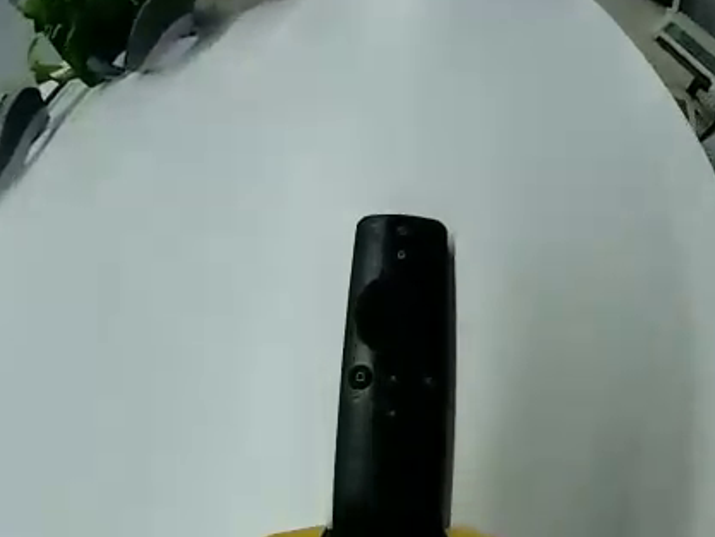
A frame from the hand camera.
Give me the depth of pixel (499, 446). In meters, please.
about 0.113 m
What's the spatial distance between pixel (592, 112) and pixel (606, 409), in meters?
about 0.188 m
How far off is pixel (652, 465) from pixel (266, 165), in meters?
about 0.239 m
How far is pixel (199, 69) located from pixel (216, 489), in meters?
about 0.328 m
What's the camera's distance to pixel (266, 165), in meters?
about 0.192 m
